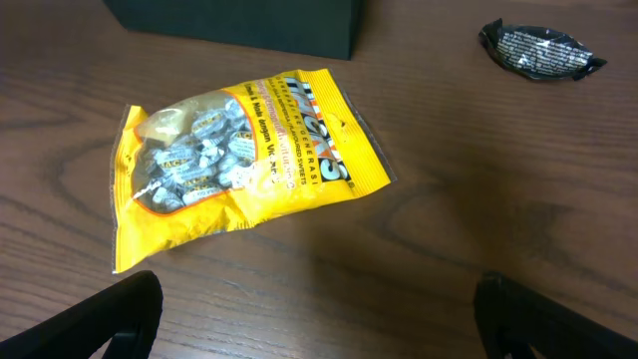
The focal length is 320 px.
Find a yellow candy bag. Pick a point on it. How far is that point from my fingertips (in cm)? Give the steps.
Where the fingertips would meet: pixel (315, 297), depth ≈ 9.5 cm
Yellow candy bag: pixel (229, 150), depth ≈ 19.1 cm
Ahead = object depth − fingertip depth = 19.1 − 9.5 = 9.6 cm
Right of the fingertips ≈ -5.1 cm
Down from the fingertips ≈ -5.1 cm
Total distance = √(ahead² + right² + down²) = √(9.6² + (-5.1)² + (-5.1)²) = 12.0 cm
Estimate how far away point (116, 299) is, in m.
0.076
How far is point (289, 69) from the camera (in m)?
0.256
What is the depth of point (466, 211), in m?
0.205
